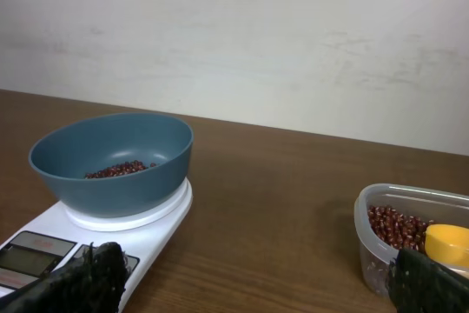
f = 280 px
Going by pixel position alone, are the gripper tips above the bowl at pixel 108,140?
No.
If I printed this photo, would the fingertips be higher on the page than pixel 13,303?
Yes.
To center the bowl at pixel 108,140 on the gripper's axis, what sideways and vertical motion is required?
The in-plane displacement from the gripper axis to the bowl at pixel 108,140 amounts to 21.1 cm left and 6.9 cm down.
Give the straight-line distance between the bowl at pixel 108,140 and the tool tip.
Distance from the claw tips to the bowl at pixel 108,140 is estimated at 36.1 cm.
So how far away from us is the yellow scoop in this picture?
In this image, the depth of the yellow scoop is roughly 25.0 cm.
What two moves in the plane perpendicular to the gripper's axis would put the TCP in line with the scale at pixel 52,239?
In gripper coordinates, pointing the fingers straight at the scale at pixel 52,239 calls for a shift of 22.1 cm left and 13.1 cm down.
